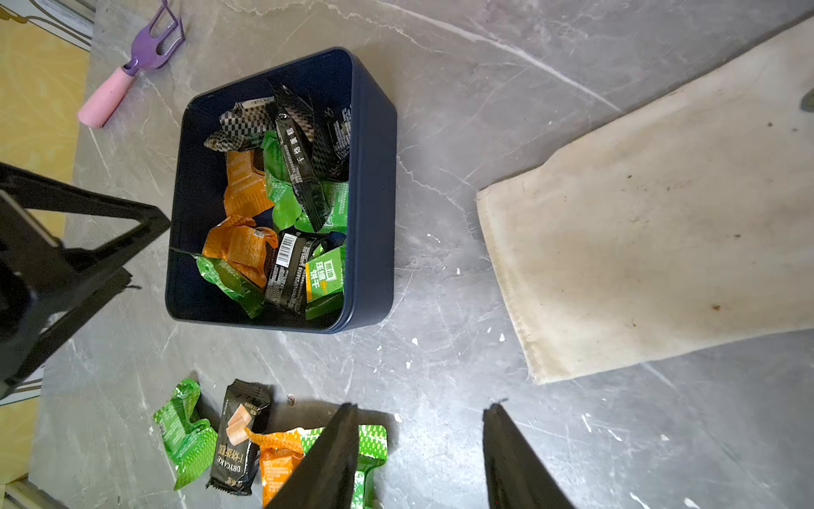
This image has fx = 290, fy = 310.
How far forward must the end effector still travel before its fingertips draw level with the cloth at pixel x=660, y=221? (Unit: cm) Answer in a sentence. Moving straight along its axis, the tool tip reaches the level of the cloth at pixel x=660, y=221 after 9.6 cm.
How far from the tips of my gripper is the box at pixel x=374, y=198? (Unit: cm) Answer in a sentence. The box at pixel x=374, y=198 lies roughly 14.8 cm from the fingertips.
Which one, up or down in the camera frame, makes the tool point straight at the cloth at pixel x=660, y=221? Answer in a sentence. Per the wrist feed, pointing the jaws at the cloth at pixel x=660, y=221 needs a move up.
Looking at the image, is the cloth at pixel x=660, y=221 situated on the gripper's left or right? Answer in a sentence. Relative to my fingers, the cloth at pixel x=660, y=221 is on my right.
